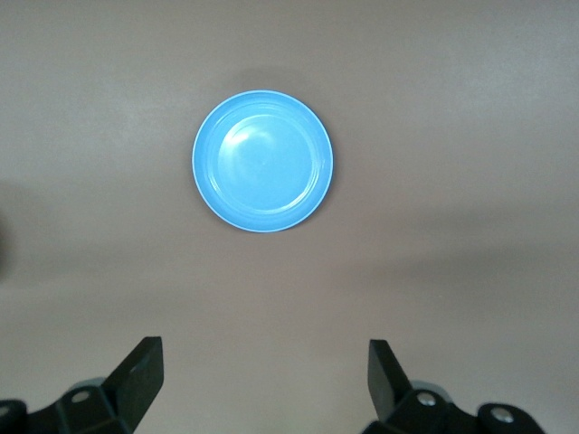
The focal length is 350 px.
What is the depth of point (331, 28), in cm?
48.3
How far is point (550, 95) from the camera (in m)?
0.487
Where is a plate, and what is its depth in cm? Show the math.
Pixel: (262, 158)
Endpoints: (262, 90), (262, 231)
Size in pixels = 231 - 90 = 141 px
Physical size ≈ 20.1 cm
Distance = focal length · physical size / size in pixels = 350 · 20.1 / 141 = 49.9 cm
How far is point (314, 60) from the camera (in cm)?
49.1
